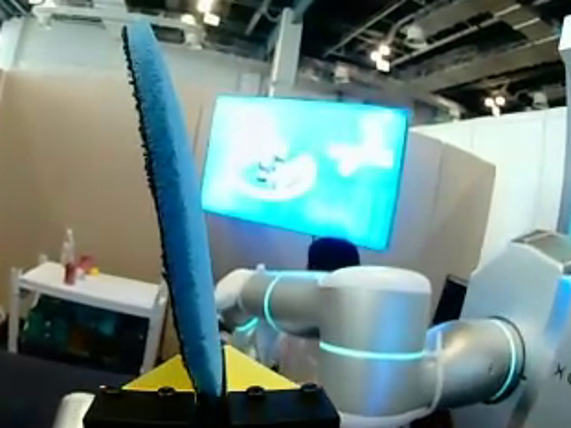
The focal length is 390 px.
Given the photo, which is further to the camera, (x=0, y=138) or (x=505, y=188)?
(x=505, y=188)

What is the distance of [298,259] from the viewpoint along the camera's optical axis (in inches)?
89.65

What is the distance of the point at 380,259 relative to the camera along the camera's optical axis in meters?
2.371

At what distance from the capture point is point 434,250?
2.560m

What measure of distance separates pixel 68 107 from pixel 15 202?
2.443ft

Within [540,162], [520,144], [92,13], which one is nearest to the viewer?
[540,162]

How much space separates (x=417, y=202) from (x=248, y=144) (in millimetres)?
1189

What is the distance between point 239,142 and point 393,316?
1.721 meters

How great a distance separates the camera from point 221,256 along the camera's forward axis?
7.528 feet

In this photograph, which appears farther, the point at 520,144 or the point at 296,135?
the point at 520,144

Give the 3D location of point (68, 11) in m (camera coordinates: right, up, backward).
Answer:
(-3.902, 3.824, -5.709)

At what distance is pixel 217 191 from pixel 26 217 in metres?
1.326

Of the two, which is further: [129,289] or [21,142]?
[21,142]

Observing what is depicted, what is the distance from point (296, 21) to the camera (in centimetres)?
597.5

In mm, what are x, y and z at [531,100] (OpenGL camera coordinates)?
(5078, 2158, -6457)

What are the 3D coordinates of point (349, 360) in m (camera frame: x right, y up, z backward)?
(0.071, -0.152, -0.384)

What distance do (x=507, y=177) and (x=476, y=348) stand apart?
2.884 m

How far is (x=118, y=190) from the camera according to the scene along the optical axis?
86.98 inches

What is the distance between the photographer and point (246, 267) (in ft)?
7.513

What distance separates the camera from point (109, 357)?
1728 mm

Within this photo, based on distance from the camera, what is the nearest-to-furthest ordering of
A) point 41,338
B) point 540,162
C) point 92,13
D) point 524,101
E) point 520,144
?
1. point 41,338
2. point 540,162
3. point 520,144
4. point 92,13
5. point 524,101

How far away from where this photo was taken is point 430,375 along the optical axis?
39.4 centimetres

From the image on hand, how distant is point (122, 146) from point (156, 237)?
0.609 metres
